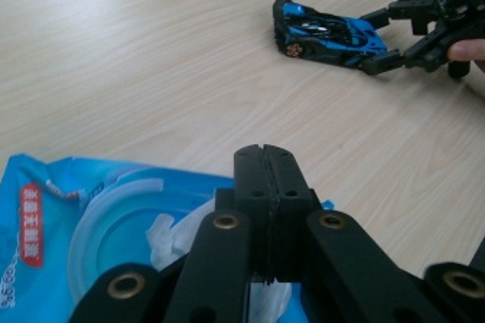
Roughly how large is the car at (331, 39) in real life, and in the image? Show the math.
True size ≈ 12.6 cm
Edges: (274, 21), (378, 54)
Size in pixels = √((378 − 274)² + (54 − 21)²) = 109 px
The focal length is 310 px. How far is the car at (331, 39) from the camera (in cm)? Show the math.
Distance from the camera = focal length × true size ÷ size in pixels = 310 × 12.6 ÷ 109 = 35.8 cm
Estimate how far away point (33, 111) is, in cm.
26.1
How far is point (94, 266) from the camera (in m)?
0.148
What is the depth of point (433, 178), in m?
0.317
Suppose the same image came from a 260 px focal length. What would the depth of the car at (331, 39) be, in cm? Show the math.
Distance from the camera = focal length × true size ÷ size in pixels = 260 × 12.6 ÷ 109 = 30.1 cm
